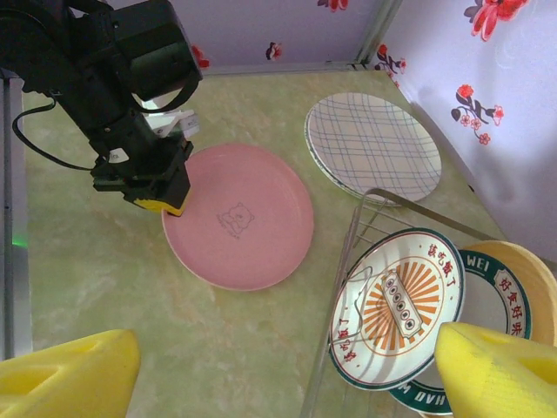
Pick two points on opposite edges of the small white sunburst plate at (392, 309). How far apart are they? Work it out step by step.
Real size ~ 17.3 cm
Edge pixels: (349, 383), (441, 235)
Apparent size = sqrt((441 - 349)**2 + (383 - 235)**2) = 174 px
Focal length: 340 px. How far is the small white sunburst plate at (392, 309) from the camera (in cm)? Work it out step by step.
Depth = focal length * real size / apparent size = 340 * 17.3 / 174 = 33.8 cm
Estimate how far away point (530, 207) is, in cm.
54.5
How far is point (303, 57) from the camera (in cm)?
76.8
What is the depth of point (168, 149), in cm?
35.1
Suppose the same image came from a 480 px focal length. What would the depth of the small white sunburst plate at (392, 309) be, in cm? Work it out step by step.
Depth = focal length * real size / apparent size = 480 * 17.3 / 174 = 47.7 cm
